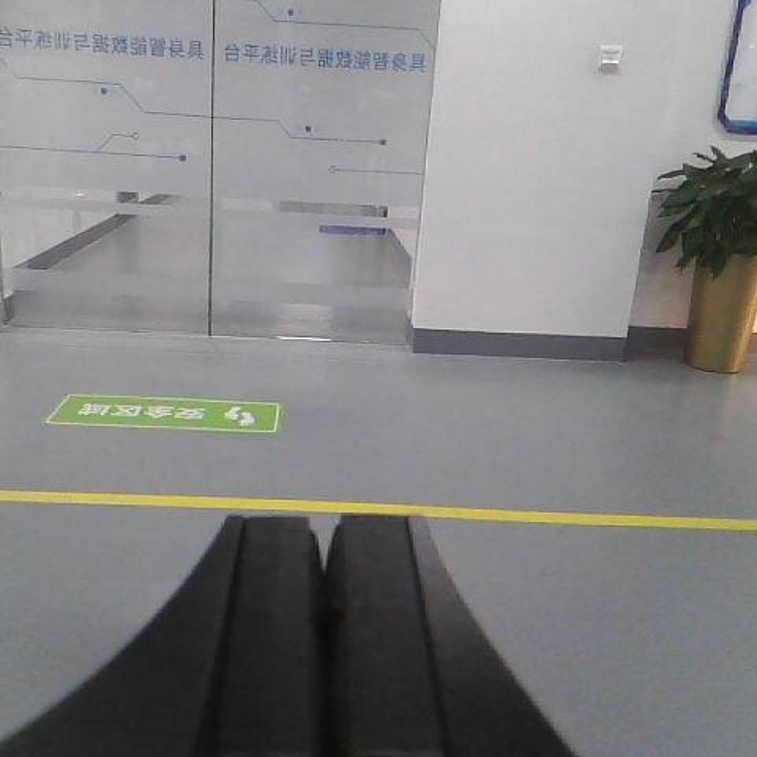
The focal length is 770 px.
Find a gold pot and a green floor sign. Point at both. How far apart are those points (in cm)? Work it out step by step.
Gold pot: at (727, 311), depth ~ 332.7 cm
Green floor sign: at (164, 415), depth ~ 259.3 cm
Difference across the image ~ 230.3 cm
Depth difference = 332.7 - 259.3 = 73.4 cm
Total distance = sqrt(difference across the image**2 + depth difference**2) = sqrt(230.3**2 + 73.4**2) = 241.7 cm
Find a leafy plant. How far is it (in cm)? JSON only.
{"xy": [737, 205], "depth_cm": 310.7}
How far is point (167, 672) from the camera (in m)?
0.094
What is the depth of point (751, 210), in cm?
309.0
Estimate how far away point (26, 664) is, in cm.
142.5
